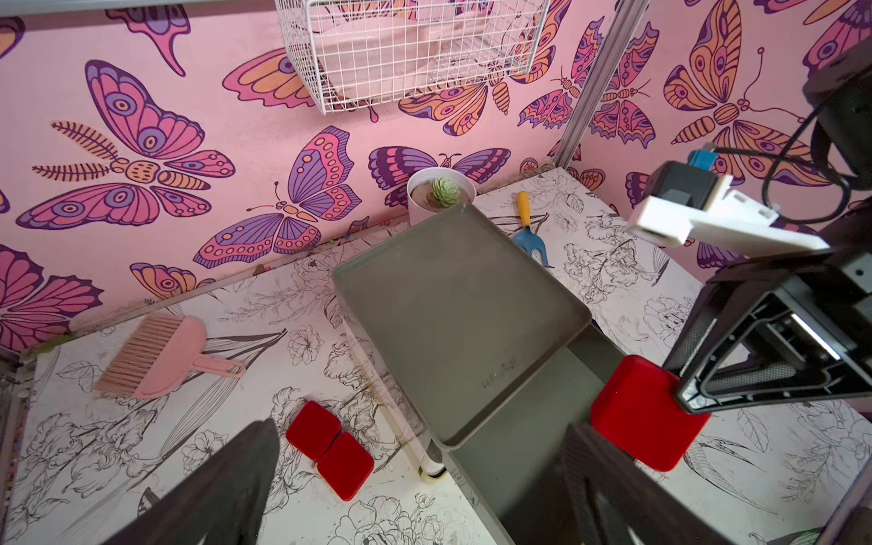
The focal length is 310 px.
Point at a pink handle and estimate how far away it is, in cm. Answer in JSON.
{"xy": [207, 364], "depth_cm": 46.6}
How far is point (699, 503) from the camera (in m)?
0.403
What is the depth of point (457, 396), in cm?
25.8
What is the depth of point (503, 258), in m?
0.348
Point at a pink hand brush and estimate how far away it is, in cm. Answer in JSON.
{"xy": [159, 356], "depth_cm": 46.1}
